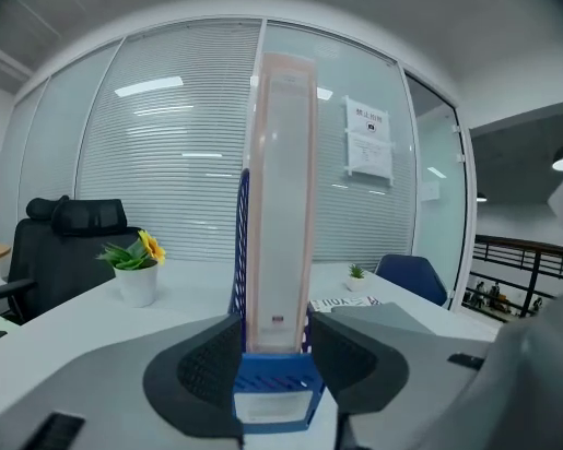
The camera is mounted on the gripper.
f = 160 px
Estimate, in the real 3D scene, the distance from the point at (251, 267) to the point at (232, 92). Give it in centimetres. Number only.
97.7
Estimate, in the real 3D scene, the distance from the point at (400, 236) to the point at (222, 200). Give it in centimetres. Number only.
105.9
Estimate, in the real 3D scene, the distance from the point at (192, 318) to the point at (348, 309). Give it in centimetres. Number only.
31.1
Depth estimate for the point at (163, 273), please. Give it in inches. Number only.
19.5
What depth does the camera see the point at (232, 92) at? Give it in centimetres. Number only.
71.1
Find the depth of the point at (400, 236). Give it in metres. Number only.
0.920
